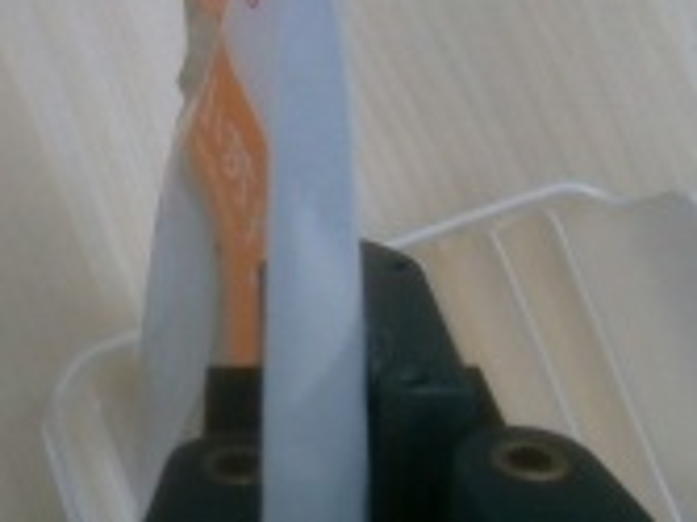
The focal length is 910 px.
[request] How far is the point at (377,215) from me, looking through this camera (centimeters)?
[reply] ~38.6 cm.
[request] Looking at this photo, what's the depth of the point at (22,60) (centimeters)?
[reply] ~35.9 cm.
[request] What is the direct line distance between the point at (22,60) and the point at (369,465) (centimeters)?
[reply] ~32.6 cm.
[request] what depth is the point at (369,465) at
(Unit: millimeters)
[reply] ~80 mm.
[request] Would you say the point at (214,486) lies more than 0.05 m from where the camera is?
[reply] Yes.
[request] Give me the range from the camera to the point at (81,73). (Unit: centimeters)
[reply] ~36.4 cm.
